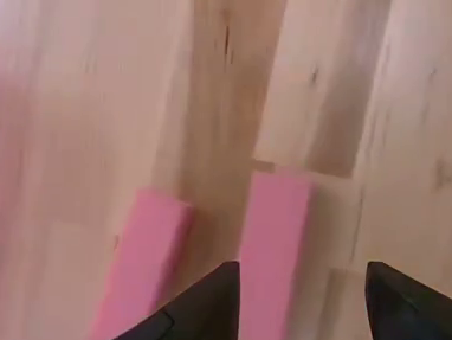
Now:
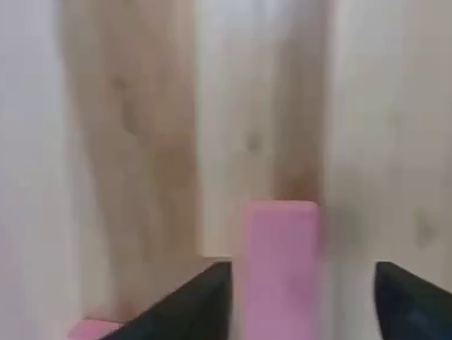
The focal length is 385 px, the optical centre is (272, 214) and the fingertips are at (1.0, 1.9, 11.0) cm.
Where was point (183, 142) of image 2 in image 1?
[262, 67]
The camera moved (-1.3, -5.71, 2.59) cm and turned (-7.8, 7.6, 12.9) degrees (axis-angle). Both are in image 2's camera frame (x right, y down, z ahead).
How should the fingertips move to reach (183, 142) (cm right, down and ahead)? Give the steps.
In image 1: (262, 67)
Lens distortion: small
Without the rotation = (262, 67) rotated by (7.8, -7.6, -12.9) degrees = (167, 13)
Shift in y = 13 - 142 = -129 px
Pixels from centre = 13 - 214 = -201 px
Depth = (focal length · move down - pixels from centre · move ahead) / shift = (385 · (-5.71) - (-201) · 2.59) / (-129) = (-2198.35 - (-520.59)) / (-129) = -1677.76 / (-129) = 13.0 cm
Right of the camera = (x - centre x) · depth / focal length = (183 - 272) · 13.0 / 385 = -3.0 cm
Down from the camera = (y - centre y) · depth / focal length = (142 - 214) · 13.0 / 385 = -2.4 cm
Offset = (right, down, depth) - fingertips = (-3.0, -2.4, 13.0) - (1.0, 1.9, 11.0) = (-4.0, -4.3, 2.0) cm
Between the fingers? no
